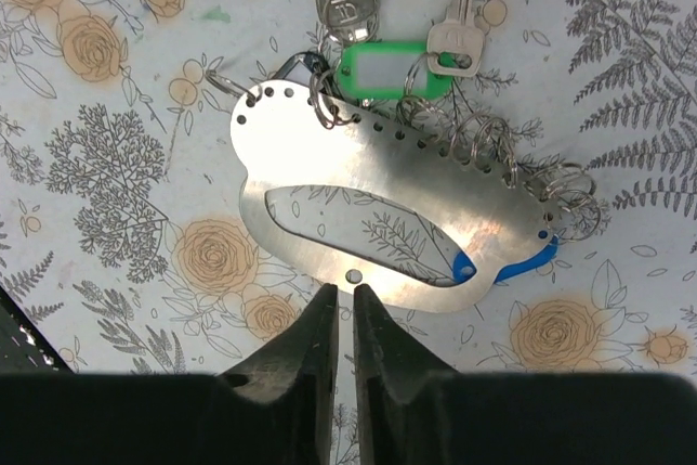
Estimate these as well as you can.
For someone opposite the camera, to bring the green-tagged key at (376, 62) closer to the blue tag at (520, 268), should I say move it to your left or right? Left.
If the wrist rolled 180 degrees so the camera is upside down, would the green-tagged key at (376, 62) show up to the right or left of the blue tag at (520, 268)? Right.
